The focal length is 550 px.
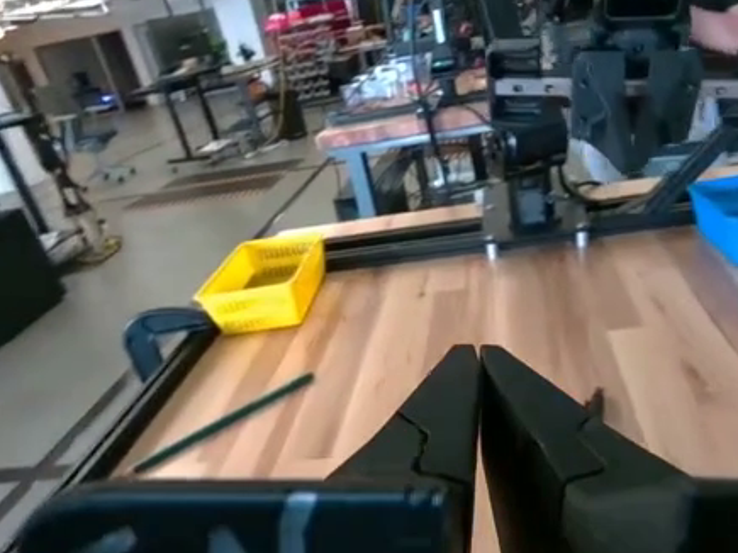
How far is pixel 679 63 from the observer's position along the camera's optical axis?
30.8cm

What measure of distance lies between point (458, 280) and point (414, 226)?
0.517 feet

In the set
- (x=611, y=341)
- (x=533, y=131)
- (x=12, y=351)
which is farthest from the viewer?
(x=12, y=351)

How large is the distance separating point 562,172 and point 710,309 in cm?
25.5

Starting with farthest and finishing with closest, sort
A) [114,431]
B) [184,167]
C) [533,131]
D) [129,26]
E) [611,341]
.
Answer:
[184,167] > [129,26] > [533,131] > [114,431] > [611,341]

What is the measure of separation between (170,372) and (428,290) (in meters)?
0.277

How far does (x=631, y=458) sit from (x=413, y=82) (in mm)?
1954

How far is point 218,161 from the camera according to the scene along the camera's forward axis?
551.0 centimetres

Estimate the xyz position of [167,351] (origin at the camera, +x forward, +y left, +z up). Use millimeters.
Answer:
(625, 217, -82)

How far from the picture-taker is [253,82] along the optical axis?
506.6 centimetres

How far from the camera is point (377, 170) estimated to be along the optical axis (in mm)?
1912

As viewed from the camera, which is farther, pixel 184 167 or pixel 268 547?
pixel 184 167

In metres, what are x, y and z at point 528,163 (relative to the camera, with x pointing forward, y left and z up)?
(0.621, -0.186, 0.131)

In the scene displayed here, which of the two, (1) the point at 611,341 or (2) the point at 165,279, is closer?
(1) the point at 611,341

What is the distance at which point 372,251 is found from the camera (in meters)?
0.715

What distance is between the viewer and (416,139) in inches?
66.02

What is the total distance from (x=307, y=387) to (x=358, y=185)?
4.307 feet

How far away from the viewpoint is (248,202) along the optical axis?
4.341 meters

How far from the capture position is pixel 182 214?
449.6 cm

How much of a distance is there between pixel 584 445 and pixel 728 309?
1.581 ft

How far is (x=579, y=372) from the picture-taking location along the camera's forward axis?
427 mm

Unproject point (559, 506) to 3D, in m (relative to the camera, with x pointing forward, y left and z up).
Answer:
(0.058, -0.021, -0.025)

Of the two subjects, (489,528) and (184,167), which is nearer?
(489,528)
